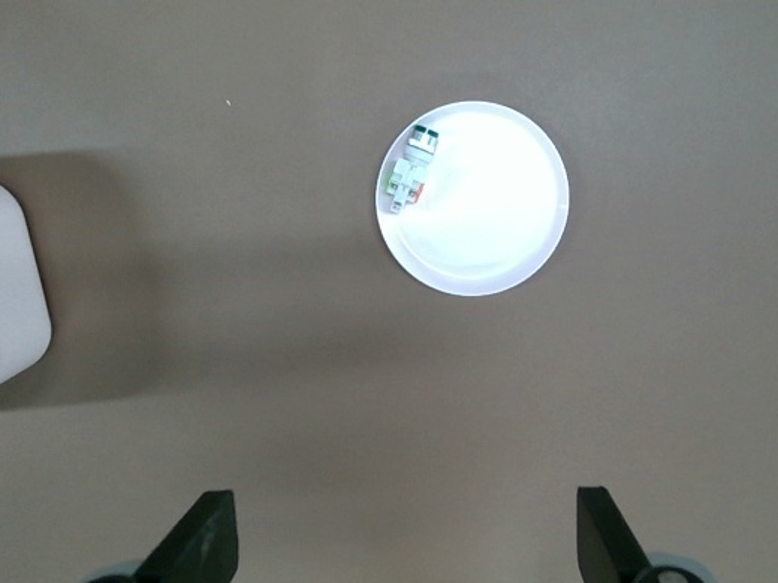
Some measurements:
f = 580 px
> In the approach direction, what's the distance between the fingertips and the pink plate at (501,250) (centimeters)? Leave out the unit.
42.2
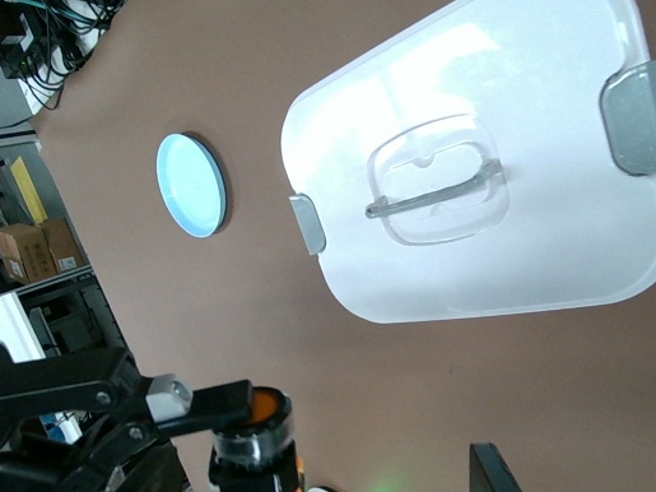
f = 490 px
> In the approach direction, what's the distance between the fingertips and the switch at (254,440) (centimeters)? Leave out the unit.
17.4
